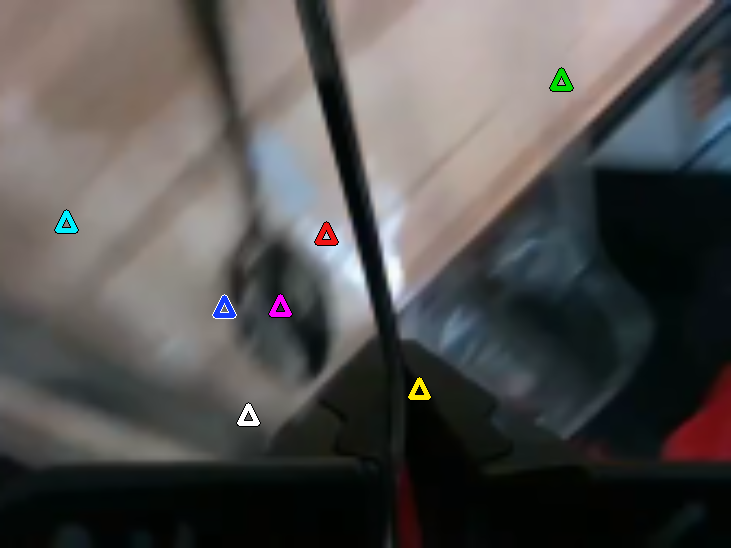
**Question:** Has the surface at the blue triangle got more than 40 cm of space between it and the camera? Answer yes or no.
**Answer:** no

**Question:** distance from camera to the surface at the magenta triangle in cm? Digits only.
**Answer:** 23.5

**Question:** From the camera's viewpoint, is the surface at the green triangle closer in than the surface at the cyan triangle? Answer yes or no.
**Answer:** no

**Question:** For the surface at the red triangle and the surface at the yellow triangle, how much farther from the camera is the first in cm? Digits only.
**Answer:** 14.8

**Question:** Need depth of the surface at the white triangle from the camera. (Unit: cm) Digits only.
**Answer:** 25.6

